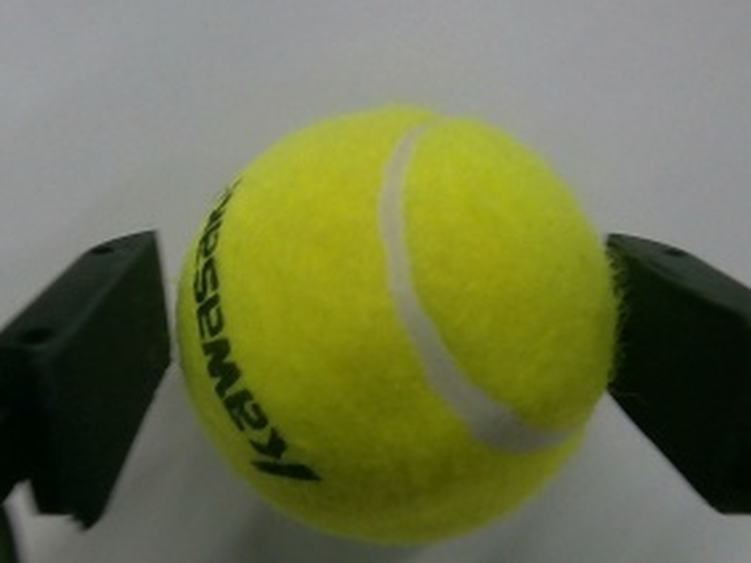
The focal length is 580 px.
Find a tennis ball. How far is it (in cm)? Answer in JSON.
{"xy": [399, 298], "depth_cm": 5.9}
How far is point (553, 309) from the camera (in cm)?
6.5
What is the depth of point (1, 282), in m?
0.12
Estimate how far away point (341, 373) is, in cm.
6.0
